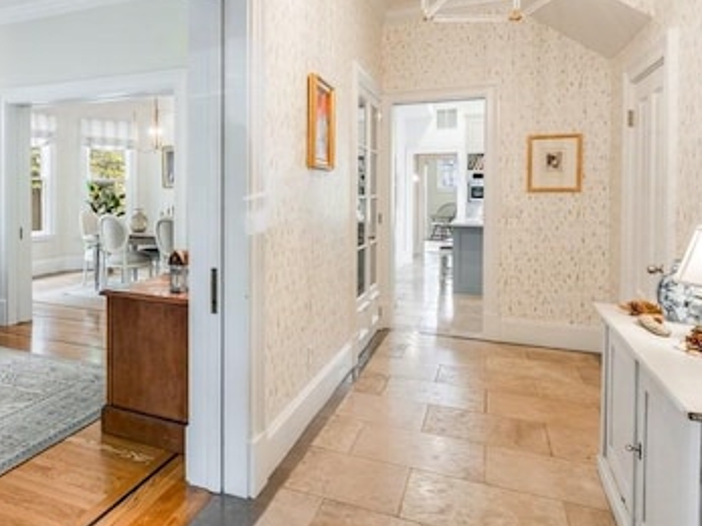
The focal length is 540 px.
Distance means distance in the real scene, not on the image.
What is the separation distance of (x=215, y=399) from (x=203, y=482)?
382mm

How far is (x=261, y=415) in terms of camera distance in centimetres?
243

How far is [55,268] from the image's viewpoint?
24.4 ft

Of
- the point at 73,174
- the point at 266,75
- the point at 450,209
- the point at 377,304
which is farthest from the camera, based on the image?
the point at 450,209

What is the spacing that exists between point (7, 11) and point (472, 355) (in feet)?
16.5

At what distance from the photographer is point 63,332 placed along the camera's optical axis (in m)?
4.53

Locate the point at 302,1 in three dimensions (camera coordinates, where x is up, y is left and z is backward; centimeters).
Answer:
(137, 26, -269)

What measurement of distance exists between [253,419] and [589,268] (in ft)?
11.2

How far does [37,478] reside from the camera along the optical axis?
233 cm

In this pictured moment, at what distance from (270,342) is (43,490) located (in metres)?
1.16

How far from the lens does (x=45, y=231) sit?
7317 mm

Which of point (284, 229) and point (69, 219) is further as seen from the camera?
point (69, 219)

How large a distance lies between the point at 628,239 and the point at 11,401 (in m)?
4.25

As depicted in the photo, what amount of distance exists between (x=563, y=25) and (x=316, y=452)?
3.60 meters

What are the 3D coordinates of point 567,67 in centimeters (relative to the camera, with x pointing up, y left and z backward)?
(159, -168, -460)

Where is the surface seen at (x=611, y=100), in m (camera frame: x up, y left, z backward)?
(1.29, -1.95, -4.54)

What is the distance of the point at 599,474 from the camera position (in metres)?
2.83

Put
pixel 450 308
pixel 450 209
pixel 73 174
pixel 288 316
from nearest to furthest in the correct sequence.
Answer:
pixel 288 316, pixel 450 308, pixel 73 174, pixel 450 209

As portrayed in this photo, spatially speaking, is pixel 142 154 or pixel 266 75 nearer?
pixel 266 75

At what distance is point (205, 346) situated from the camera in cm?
228

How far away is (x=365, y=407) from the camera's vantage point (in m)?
3.41

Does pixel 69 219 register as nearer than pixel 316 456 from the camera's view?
No

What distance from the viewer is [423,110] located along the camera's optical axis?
10.5 meters
